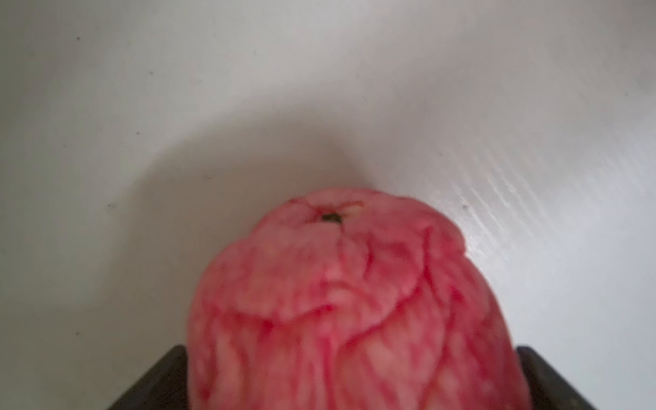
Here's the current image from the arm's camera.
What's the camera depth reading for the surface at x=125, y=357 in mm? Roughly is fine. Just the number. 115
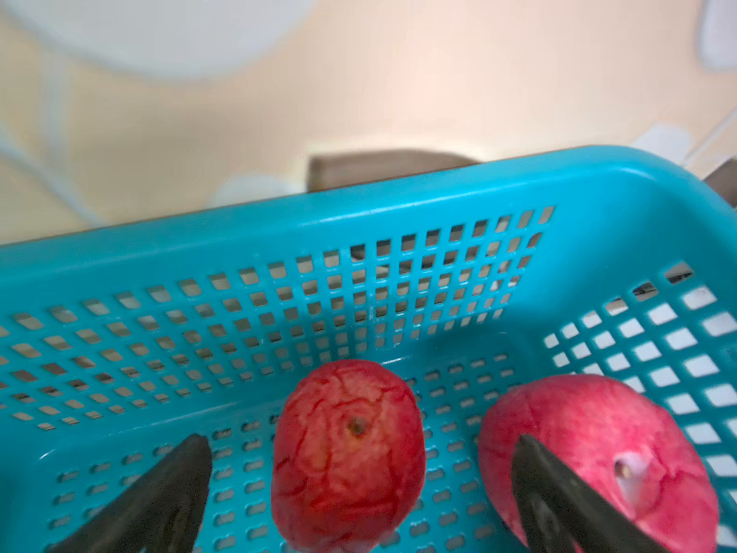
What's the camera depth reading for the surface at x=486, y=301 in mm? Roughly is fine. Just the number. 173
